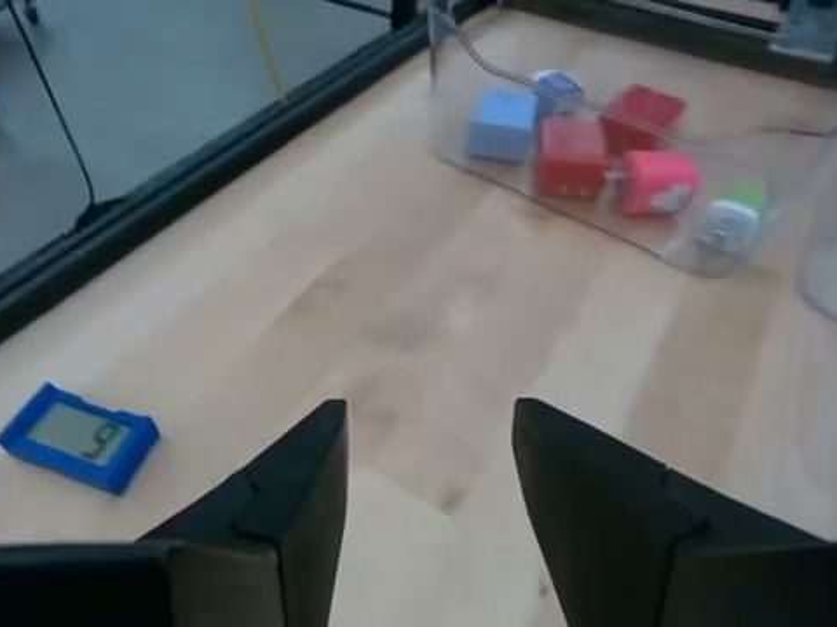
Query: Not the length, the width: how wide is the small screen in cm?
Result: 3.5
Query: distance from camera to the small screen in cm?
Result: 26.5
